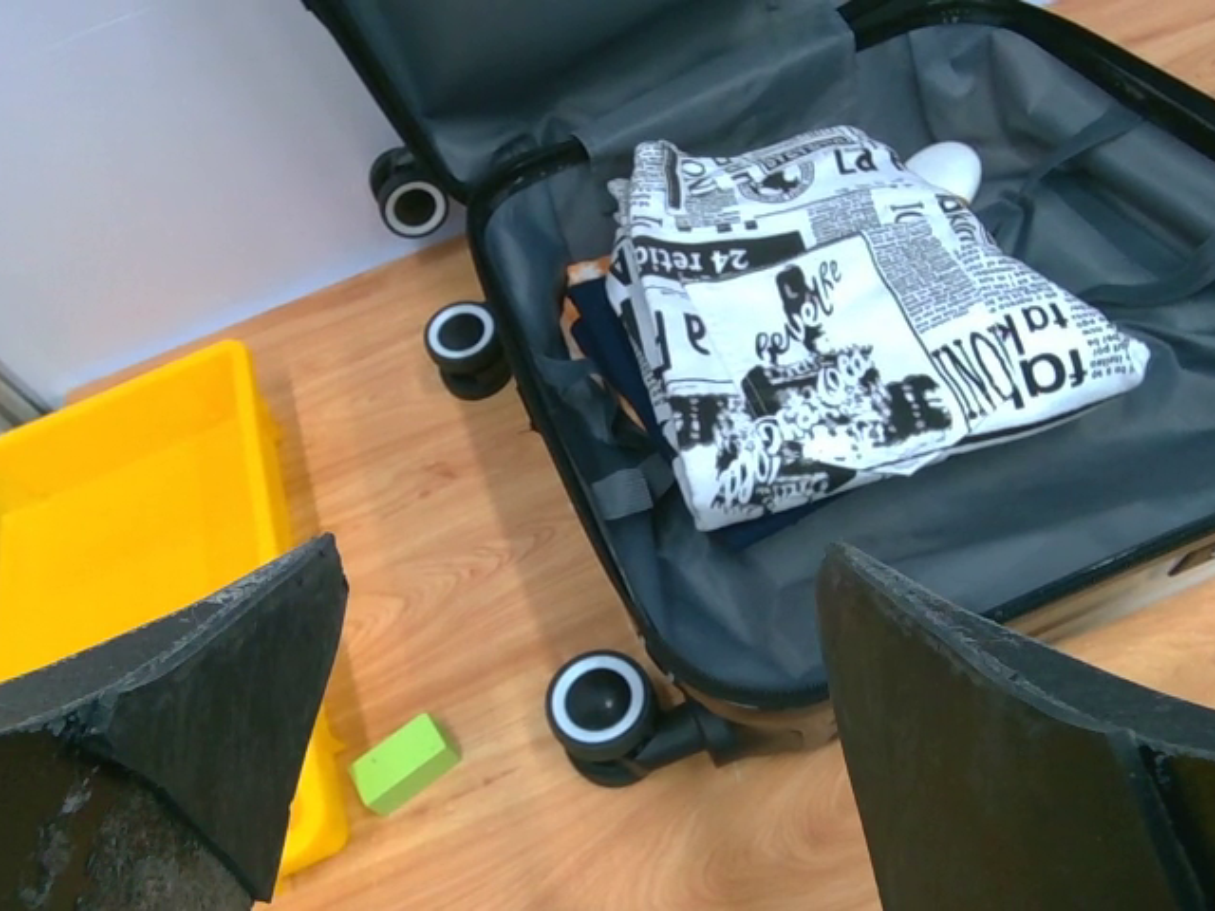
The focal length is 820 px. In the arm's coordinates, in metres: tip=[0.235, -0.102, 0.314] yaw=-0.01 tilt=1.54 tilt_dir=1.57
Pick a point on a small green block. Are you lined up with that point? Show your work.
Small green block: at (412, 758)
Spot straight below the gripper: (721, 879)
Gap right in the picture ≈ -0.152 m
Gap up in the picture ≈ 0.057 m
Picture right, in the arm's axes = (cos(yaw), sin(yaw)) = (cos(-0.01), sin(-0.01)) = (1.000, -0.010)
Picture up, in the arm's axes = (-sin(yaw), cos(yaw)) = (0.010, 1.000)
Move = gap right × picture right + gap up × picture up = -0.152 × (1.000, -0.010) + 0.057 × (0.010, 1.000) = (-0.151, 0.059) m
Target = tip + move = (0.235, -0.102) + (-0.151, 0.059) = (0.084, -0.043) m
Distance to move = √((-0.151)² + 0.059²) = 0.162 m
Lined up (within 0.02 m)? 0.162 ≥ 0.02, so no
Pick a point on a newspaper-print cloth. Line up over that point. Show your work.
Newspaper-print cloth: at (859, 346)
Spot straight below the gripper: (721, 879)
Gap right in the picture ≈ 0.102 m
Gap up in the picture ≈ 0.231 m
Picture right, in the arm's axes = (cos(yaw), sin(yaw)) = (cos(-0.01), sin(-0.01)) = (1.000, -0.010)
Picture up, in the arm's axes = (-sin(yaw), cos(yaw)) = (0.010, 1.000)
Move = gap right × picture right + gap up × picture up = 0.102 × (1.000, -0.010) + 0.231 × (0.010, 1.000) = (0.104, 0.230) m
Target = tip + move = (0.235, -0.102) + (0.104, 0.230) = (0.339, 0.128) m
Distance to move = √(0.104² + 0.230²) = 0.252 m
Lined up before moving (within 0.02 m)? 0.252 ≥ 0.02, so no
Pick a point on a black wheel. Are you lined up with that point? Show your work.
Black wheel: at (462, 327)
Spot straight below the gripper: (721, 879)
Gap right in the picture ≈ -0.142 m
Gap up in the picture ≈ 0.344 m
Picture right, in the arm's axes = (cos(yaw), sin(yaw)) = (cos(-0.01), sin(-0.01)) = (1.000, -0.010)
Picture up, in the arm's axes = (-sin(yaw), cos(yaw)) = (0.010, 1.000)
Move = gap right × picture right + gap up × picture up = -0.142 × (1.000, -0.010) + 0.344 × (0.010, 1.000) = (-0.139, 0.345) m
Target = tip + move = (0.235, -0.102) + (-0.139, 0.345) = (0.096, 0.243) m
Distance to move = √((-0.139)² + 0.345²) = 0.372 m
Lined up (within 0.02 m)? 0.372 ≥ 0.02, so no
